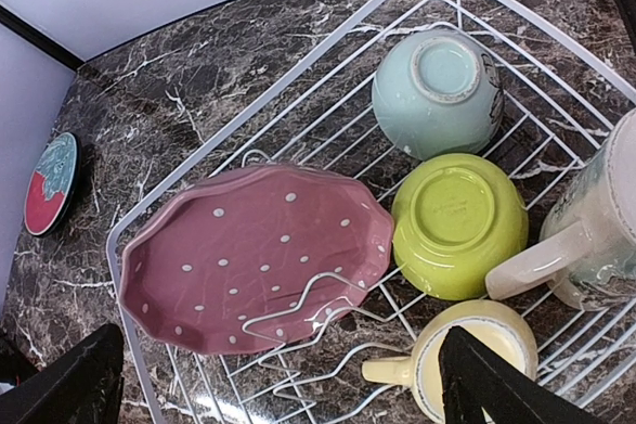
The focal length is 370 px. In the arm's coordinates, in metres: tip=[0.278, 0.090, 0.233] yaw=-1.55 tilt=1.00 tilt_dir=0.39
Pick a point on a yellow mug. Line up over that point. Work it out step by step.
Yellow mug: pixel (505, 339)
Going straight down, the gripper lands at: (416, 334)
Gap right in the picture ≈ 0.064 m
Gap up in the picture ≈ -0.007 m
Picture right, in the arm's axes = (cos(yaw), sin(yaw)) = (cos(-1.55), sin(-1.55)) = (0.021, -1.000)
Picture up, in the arm's axes = (-sin(yaw), cos(yaw)) = (1.000, 0.021)
Move = gap right * picture right + gap up * picture up = 0.064 * (0.021, -1.000) + (-0.007) * (1.000, 0.021) = (-0.006, -0.064) m
Target = tip + move = (0.278, 0.090) + (-0.006, -0.064) = (0.272, 0.026) m
Length of the move = sqrt((-0.006)^2 + (-0.064)^2) = 0.064 m
Lined up before moving (within 0.02 m)? 0.064 >= 0.02, so no
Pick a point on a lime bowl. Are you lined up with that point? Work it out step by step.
Lime bowl: pixel (459, 225)
Going straight down, the gripper lands at: (416, 334)
Gap right in the picture ≈ 0.047 m
Gap up in the picture ≈ 0.067 m
Picture right, in the arm's axes = (cos(yaw), sin(yaw)) = (cos(-1.55), sin(-1.55)) = (0.021, -1.000)
Picture up, in the arm's axes = (-sin(yaw), cos(yaw)) = (1.000, 0.021)
Move = gap right * picture right + gap up * picture up = 0.047 * (0.021, -1.000) + 0.067 * (1.000, 0.021) = (0.068, -0.046) m
Target = tip + move = (0.278, 0.090) + (0.068, -0.046) = (0.346, 0.044) m
Length of the move = sqrt(0.068^2 + (-0.046)^2) = 0.082 m
Lined up (within 0.02 m)? 0.082 >= 0.02, so no
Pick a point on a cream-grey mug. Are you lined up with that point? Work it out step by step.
Cream-grey mug: pixel (595, 218)
Going straight down, the gripper lands at: (416, 334)
Gap right in the picture ≈ 0.112 m
Gap up in the picture ≈ 0.037 m
Picture right, in the arm's axes = (cos(yaw), sin(yaw)) = (cos(-1.55), sin(-1.55)) = (0.021, -1.000)
Picture up, in the arm's axes = (-sin(yaw), cos(yaw)) = (1.000, 0.021)
Move = gap right * picture right + gap up * picture up = 0.112 * (0.021, -1.000) + 0.037 * (1.000, 0.021) = (0.039, -0.111) m
Target = tip + move = (0.278, 0.090) + (0.039, -0.111) = (0.317, -0.021) m
Length of the move = sqrt(0.039^2 + (-0.111)^2) = 0.118 m
Lined up (within 0.02 m)? 0.118 >= 0.02, so no
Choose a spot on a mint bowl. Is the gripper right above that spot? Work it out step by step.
Mint bowl: pixel (438, 94)
Going straight down, the gripper lands at: (416, 334)
Gap right in the picture ≈ 0.051 m
Gap up in the picture ≈ 0.157 m
Picture right, in the arm's axes = (cos(yaw), sin(yaw)) = (cos(-1.55), sin(-1.55)) = (0.021, -1.000)
Picture up, in the arm's axes = (-sin(yaw), cos(yaw)) = (1.000, 0.021)
Move = gap right * picture right + gap up * picture up = 0.051 * (0.021, -1.000) + 0.157 * (1.000, 0.021) = (0.158, -0.048) m
Target = tip + move = (0.278, 0.090) + (0.158, -0.048) = (0.436, 0.042) m
Length of the move = sqrt(0.158^2 + (-0.048)^2) = 0.165 m
Lined up (within 0.02 m)? 0.165 >= 0.02, so no
